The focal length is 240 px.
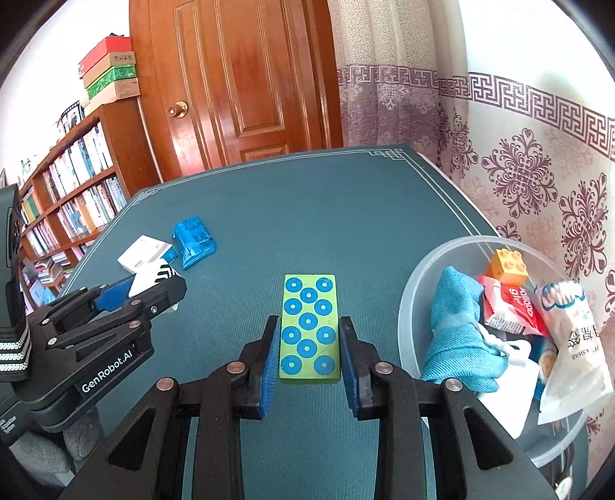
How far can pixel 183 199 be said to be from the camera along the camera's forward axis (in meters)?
0.443

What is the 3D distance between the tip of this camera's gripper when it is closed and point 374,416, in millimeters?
69

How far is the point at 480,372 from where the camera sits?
0.304 feet

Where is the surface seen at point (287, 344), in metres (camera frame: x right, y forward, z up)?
(-0.010, 0.109, -0.040)

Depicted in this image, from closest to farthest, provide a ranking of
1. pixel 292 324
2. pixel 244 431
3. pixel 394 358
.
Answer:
1. pixel 292 324
2. pixel 244 431
3. pixel 394 358

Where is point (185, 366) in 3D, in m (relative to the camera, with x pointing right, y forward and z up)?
(-0.112, 0.179, -0.096)

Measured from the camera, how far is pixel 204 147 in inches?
32.43

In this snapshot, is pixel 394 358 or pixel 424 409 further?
pixel 394 358

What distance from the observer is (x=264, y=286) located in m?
0.240

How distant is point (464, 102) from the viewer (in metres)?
0.296

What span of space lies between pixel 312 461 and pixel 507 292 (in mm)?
204

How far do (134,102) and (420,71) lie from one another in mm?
1054

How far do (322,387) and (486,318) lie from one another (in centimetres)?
13.6

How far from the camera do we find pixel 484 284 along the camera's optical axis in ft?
0.543

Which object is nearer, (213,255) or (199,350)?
(199,350)

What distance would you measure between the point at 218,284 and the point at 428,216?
0.282 m

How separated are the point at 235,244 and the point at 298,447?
0.247 metres

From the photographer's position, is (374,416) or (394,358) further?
(394,358)

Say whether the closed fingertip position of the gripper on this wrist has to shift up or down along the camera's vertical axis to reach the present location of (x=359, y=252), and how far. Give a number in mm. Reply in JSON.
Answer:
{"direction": "up", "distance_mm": 45}

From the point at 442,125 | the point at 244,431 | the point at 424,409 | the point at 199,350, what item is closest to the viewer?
the point at 424,409

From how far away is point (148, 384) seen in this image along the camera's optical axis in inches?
6.41

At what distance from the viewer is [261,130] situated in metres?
0.804

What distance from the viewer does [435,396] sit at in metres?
0.065

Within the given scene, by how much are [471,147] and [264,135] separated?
756 mm

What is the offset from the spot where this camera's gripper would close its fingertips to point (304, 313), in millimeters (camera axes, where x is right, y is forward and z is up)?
(-3, -11, 10)

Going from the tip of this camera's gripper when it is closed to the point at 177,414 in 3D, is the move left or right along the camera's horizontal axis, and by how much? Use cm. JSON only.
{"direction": "left", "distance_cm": 4.4}

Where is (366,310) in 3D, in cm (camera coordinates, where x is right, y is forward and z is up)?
(5.2, 20.3, -4.5)
